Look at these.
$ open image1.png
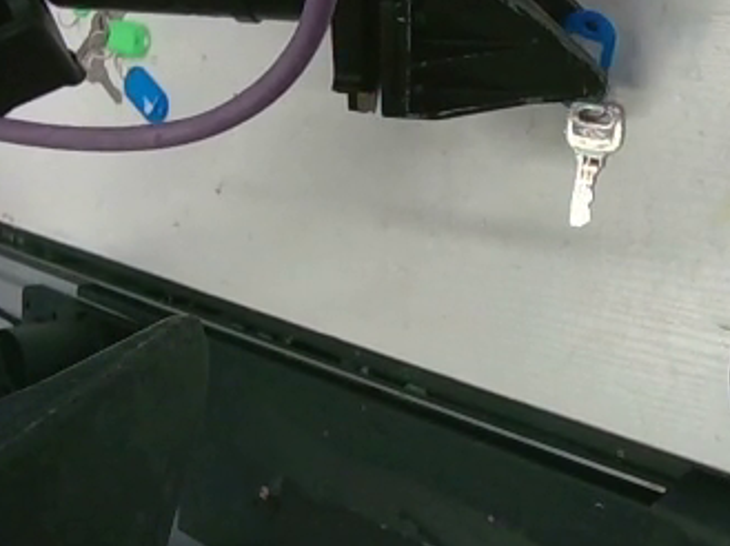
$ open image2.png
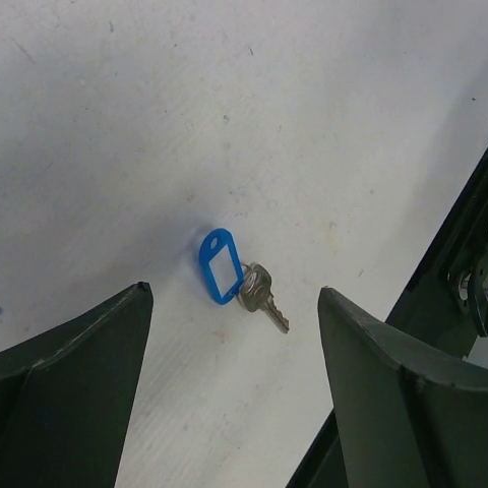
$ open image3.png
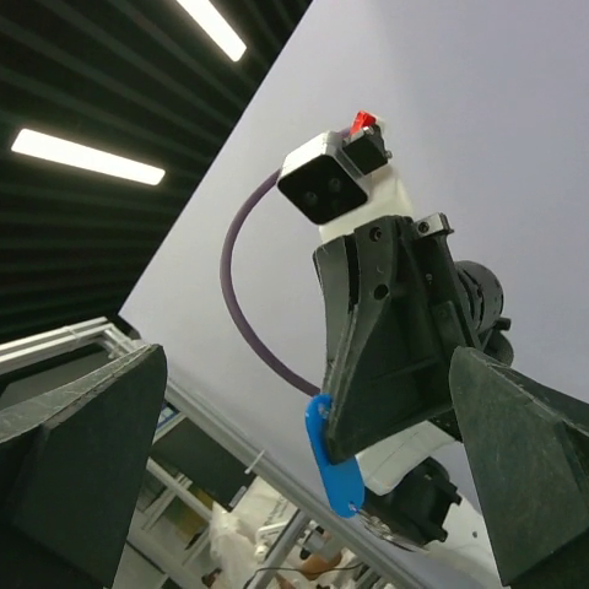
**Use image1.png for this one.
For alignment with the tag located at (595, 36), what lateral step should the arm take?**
I'd say 0.046 m to the right.

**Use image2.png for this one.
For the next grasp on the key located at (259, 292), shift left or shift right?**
I'm going with right.

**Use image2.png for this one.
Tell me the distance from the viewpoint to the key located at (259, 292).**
Maybe 0.227 m.

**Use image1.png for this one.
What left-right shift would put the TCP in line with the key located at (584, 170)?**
0.044 m to the right, approximately.

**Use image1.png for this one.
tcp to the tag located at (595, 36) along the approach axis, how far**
0.197 m along the approach axis.

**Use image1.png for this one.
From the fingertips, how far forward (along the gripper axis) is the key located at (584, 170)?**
About 0.174 m, forward only.

